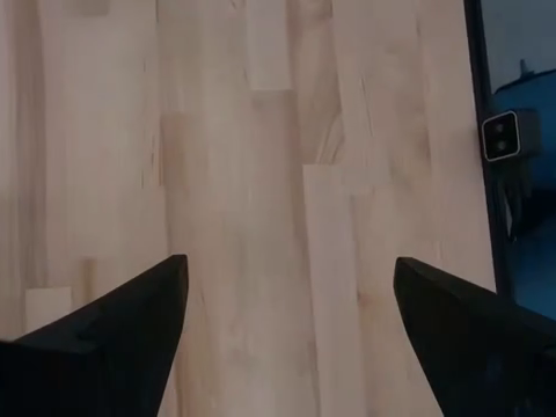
Say whether pixel (x=81, y=304) sits closer to the lens than pixel (x=489, y=89) does. True or false?

true

Looking at this photo, what's the depth of pixel (x=169, y=250)? Report lengths in metres.

0.36 m

Camera-to-pixel (x=139, y=160) range? Report lengths in metres.

0.37 m

How far from the camera would you say pixel (x=441, y=388) is? Report lengths in metres.

0.08 m

Pixel (x=441, y=388) to pixel (x=169, y=250), how far? Report lengths in metres.

0.31 m

Identify the one closer to the camera: pixel (x=408, y=265) or pixel (x=43, y=16).

pixel (x=408, y=265)

